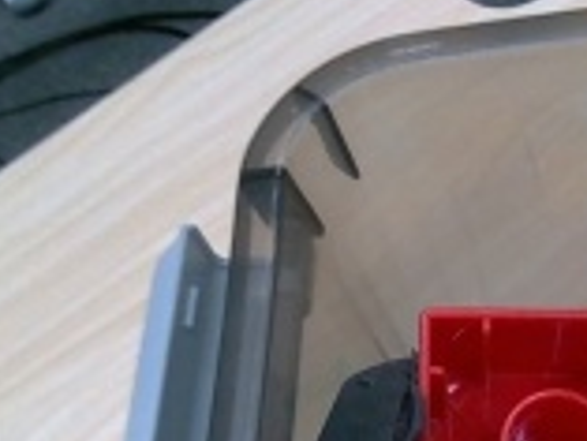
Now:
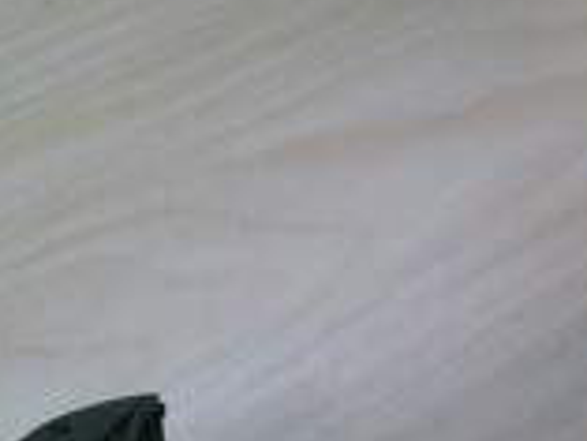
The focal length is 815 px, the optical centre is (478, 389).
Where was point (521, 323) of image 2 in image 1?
out of view
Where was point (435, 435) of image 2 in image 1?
out of view
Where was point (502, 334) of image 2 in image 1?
out of view
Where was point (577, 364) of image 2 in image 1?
out of view
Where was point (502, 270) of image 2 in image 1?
out of view
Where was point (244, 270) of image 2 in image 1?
out of view
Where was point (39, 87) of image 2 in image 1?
out of view
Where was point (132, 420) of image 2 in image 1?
on the gripper
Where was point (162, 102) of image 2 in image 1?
out of view
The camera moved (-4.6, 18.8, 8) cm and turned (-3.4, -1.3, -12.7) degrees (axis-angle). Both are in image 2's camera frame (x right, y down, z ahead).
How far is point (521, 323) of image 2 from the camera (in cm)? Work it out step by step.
Same point in image 1: out of view, so can't triangulate
Depth by eye ≈ 12.6 cm
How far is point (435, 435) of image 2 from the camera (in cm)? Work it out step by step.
Same point in image 1: out of view, so can't triangulate
Depth by eye ≈ 11.9 cm
